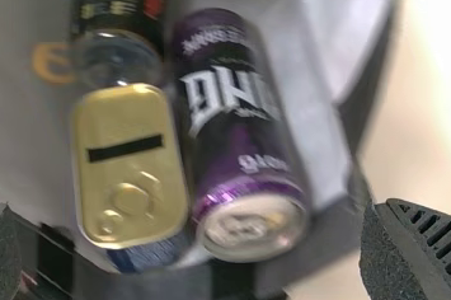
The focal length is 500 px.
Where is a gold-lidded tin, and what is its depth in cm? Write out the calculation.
Pixel: (130, 177)
Edge pixels: (75, 175), (180, 158)
Span in the image = sqrt((180 - 75)^2 + (175 - 158)^2) = 106 px
Physical span: about 5.7 cm
Distance = focal length * physical span / span in the image = 500 * 5.7 / 106 = 26.9 cm
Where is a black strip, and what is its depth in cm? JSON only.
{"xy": [95, 155], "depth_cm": 27.2}
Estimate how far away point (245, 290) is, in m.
0.26
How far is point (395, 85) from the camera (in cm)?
34.3
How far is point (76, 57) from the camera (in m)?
0.31
